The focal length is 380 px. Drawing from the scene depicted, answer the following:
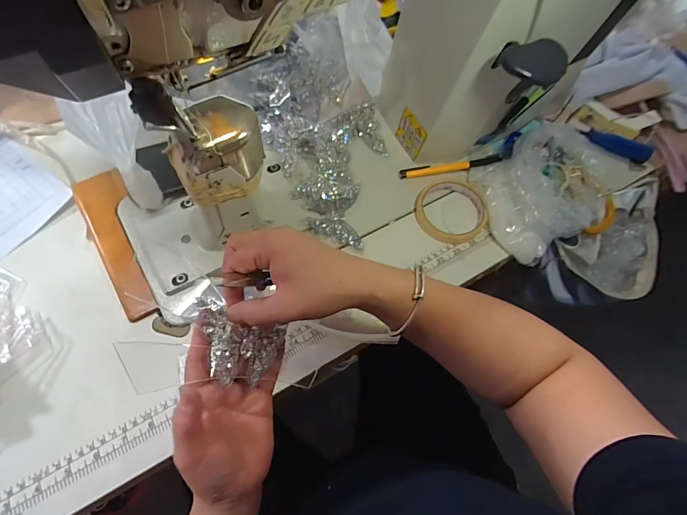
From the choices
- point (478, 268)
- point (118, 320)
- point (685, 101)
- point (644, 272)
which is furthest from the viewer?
point (685, 101)

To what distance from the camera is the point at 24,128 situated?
512mm

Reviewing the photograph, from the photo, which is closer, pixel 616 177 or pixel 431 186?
pixel 431 186

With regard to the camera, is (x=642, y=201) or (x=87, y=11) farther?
(x=642, y=201)

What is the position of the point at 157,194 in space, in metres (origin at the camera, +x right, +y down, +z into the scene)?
(-0.214, -0.073, 0.432)

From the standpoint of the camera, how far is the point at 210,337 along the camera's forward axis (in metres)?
0.297

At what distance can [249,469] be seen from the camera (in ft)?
0.975

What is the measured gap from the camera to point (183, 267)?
426 mm

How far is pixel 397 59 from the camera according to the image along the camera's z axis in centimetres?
45.4

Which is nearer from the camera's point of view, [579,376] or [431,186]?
[579,376]

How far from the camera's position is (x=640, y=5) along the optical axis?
0.689m

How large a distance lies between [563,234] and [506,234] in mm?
62

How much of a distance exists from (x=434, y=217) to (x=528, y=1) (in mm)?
244

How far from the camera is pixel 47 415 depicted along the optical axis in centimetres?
36.5

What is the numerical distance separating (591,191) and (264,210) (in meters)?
0.410

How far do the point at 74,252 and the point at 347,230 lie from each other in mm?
322

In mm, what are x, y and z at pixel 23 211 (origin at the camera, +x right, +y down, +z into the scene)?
(-393, -56, 462)

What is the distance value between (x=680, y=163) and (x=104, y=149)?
2.475ft

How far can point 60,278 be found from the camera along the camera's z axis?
427 millimetres

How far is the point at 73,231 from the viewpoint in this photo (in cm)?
45.1

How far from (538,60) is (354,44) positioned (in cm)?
19.4

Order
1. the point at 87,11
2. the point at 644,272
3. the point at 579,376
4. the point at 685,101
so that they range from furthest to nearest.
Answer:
the point at 685,101 > the point at 644,272 > the point at 579,376 > the point at 87,11

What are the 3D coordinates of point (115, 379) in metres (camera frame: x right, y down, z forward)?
(-0.233, 0.125, 0.385)
